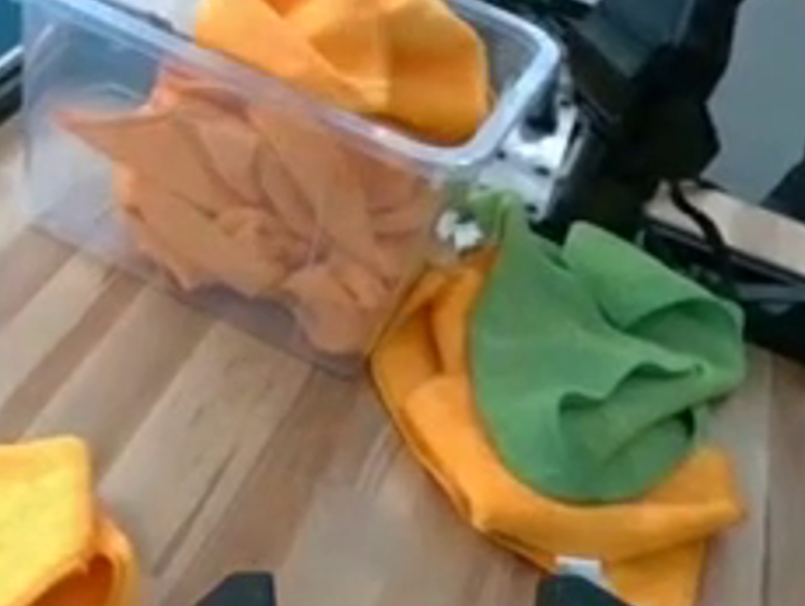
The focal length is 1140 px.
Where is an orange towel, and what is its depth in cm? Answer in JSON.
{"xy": [645, 534], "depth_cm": 54.0}
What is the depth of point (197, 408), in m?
0.566
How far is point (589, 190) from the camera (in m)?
0.702
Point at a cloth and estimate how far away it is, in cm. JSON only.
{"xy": [607, 341], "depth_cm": 61.9}
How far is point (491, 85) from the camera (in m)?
0.621
